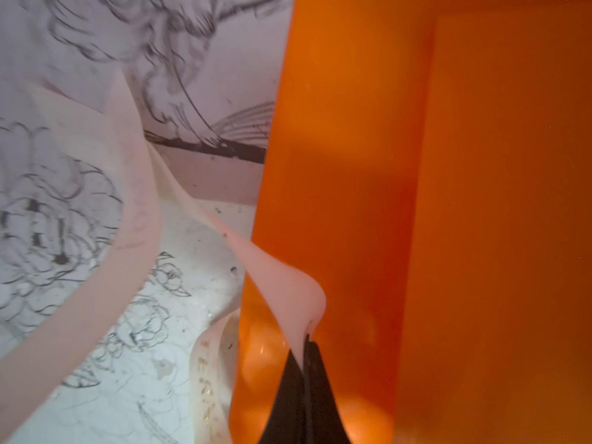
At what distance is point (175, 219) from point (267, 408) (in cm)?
9.8

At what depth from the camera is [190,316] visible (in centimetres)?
13.5

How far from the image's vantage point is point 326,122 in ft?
0.358

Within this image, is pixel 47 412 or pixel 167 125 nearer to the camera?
pixel 167 125

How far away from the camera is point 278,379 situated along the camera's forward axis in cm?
12.1

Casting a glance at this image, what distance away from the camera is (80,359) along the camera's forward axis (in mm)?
144

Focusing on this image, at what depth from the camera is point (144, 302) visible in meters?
0.136

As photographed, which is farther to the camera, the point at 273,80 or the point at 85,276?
the point at 85,276

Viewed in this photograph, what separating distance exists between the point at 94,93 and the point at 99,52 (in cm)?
1.7

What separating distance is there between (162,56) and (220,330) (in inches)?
4.96

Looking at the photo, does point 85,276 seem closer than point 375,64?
No

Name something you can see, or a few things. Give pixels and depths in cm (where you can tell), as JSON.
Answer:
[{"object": "cream ribbon", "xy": [283, 291]}, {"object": "table", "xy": [183, 269], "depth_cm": 13.1}]

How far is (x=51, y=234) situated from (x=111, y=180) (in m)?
0.045

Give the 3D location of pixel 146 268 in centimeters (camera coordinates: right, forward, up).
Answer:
(-7.8, 13.2, -2.2)

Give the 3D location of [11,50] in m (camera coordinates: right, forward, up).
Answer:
(-0.136, 0.121, 0.077)

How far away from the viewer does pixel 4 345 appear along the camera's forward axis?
5.86 inches

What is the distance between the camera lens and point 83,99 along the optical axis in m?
0.121

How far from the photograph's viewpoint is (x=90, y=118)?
123 mm
